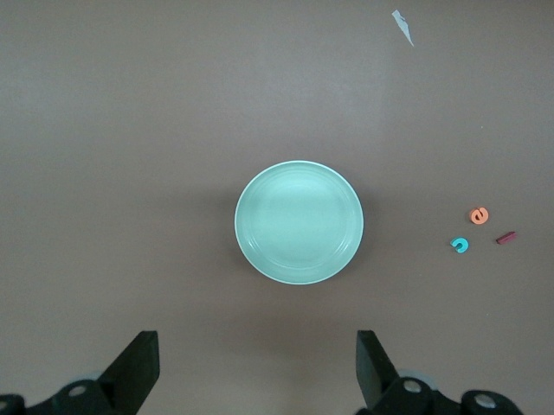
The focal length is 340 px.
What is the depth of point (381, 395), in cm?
11.2
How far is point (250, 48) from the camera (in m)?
0.490
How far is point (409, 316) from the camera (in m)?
0.563
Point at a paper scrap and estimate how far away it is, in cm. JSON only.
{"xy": [401, 21], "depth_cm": 46.9}
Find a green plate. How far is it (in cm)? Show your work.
Location: (299, 216)
Endpoints: (235, 222), (363, 222)
Apparent size = 363 − 235 = 128 px
Physical size ≈ 19.7 cm
Depth = focal length × physical size ÷ apparent size = 340 × 19.7 ÷ 128 = 52.3 cm
